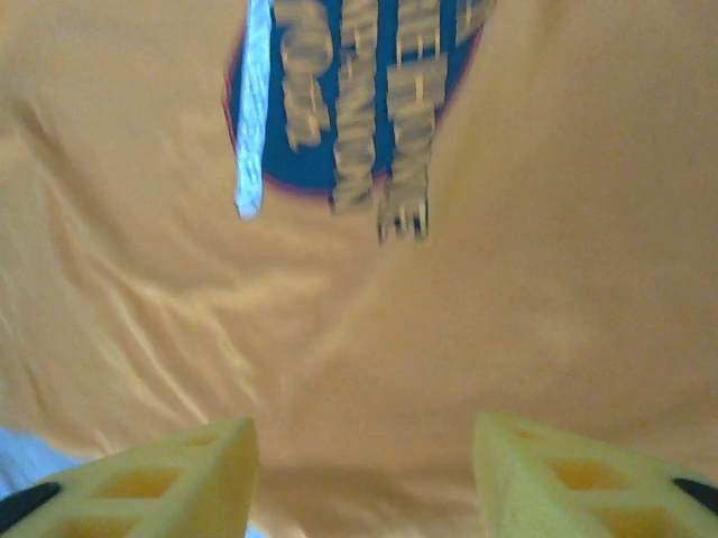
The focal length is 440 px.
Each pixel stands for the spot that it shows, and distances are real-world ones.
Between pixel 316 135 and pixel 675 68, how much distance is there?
0.522 ft

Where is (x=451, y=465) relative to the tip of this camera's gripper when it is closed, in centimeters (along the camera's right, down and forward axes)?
(3.7, 4.7, 8.9)

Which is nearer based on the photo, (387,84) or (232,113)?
(387,84)

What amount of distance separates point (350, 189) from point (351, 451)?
0.127 m

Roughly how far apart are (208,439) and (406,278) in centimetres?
13.4

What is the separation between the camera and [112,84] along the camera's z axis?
0.337 metres

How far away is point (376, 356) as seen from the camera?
0.204 metres

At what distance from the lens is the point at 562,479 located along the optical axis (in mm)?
70

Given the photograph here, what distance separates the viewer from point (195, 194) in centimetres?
27.7

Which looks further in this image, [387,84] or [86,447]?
[86,447]

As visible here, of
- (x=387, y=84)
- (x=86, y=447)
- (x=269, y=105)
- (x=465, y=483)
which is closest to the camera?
(x=465, y=483)

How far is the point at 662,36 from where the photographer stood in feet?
0.538

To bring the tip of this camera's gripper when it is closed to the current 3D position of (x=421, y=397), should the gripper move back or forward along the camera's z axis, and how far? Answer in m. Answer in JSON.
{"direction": "forward", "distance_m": 0.099}

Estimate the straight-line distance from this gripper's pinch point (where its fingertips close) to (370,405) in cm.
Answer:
11.3

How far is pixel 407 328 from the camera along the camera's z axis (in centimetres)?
19.9

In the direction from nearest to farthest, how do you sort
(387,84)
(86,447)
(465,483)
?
(465,483) < (387,84) < (86,447)

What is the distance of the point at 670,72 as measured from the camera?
0.529 feet

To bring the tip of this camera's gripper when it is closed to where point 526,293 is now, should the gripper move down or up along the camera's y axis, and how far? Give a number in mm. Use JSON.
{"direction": "up", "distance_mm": 26}

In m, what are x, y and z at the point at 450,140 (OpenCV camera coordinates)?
(0.041, -0.059, 0.199)

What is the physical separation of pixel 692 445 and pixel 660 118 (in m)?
0.116

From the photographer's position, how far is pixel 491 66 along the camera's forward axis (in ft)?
0.636

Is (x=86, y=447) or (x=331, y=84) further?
(x=86, y=447)

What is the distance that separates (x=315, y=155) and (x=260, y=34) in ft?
0.313

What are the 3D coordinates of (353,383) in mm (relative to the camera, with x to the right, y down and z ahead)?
(-3, 54, 208)

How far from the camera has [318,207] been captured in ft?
0.754

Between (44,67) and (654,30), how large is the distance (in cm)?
46.8

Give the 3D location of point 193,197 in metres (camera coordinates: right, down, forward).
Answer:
(-0.106, -0.045, 0.277)
